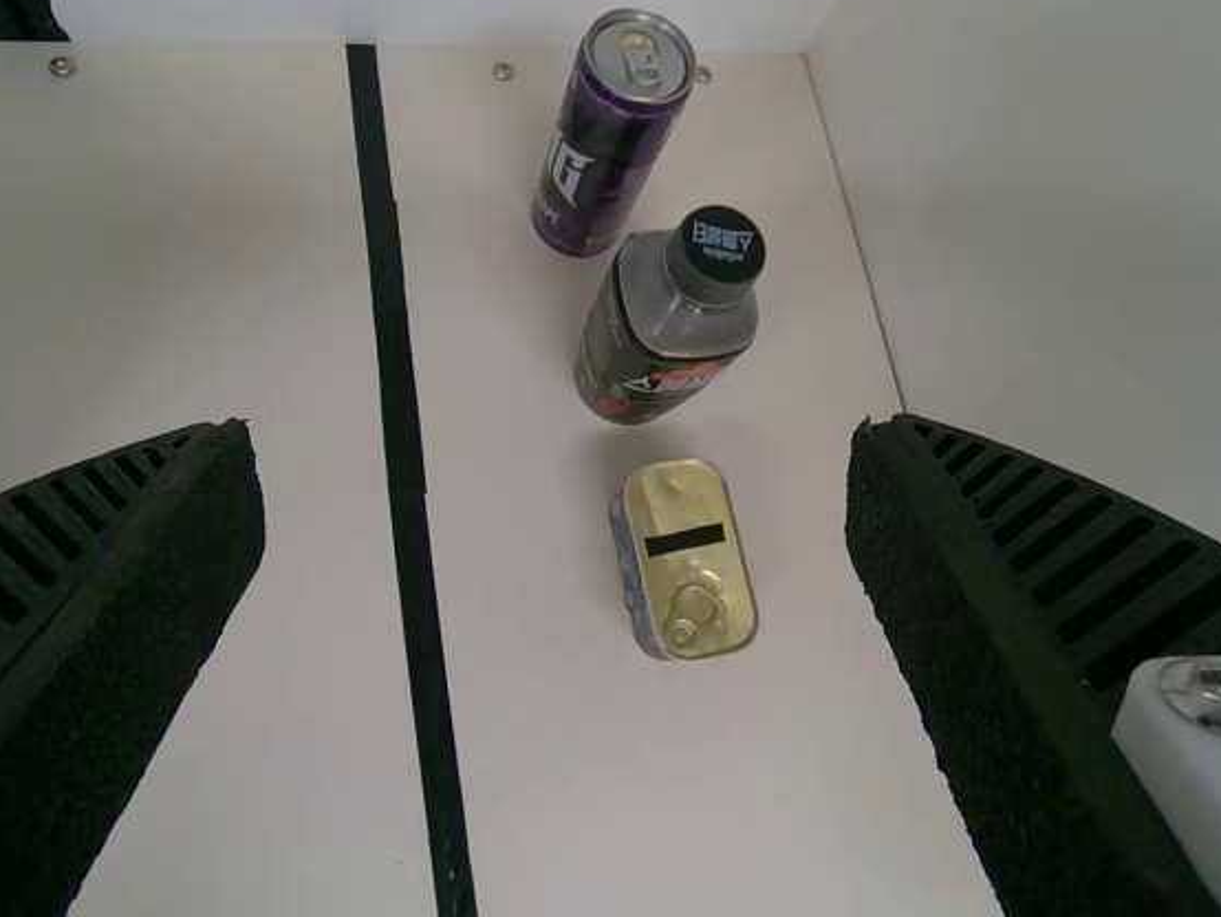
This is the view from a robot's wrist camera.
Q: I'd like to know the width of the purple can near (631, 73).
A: 5.4 centimeters
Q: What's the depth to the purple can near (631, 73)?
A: 40.1 centimeters
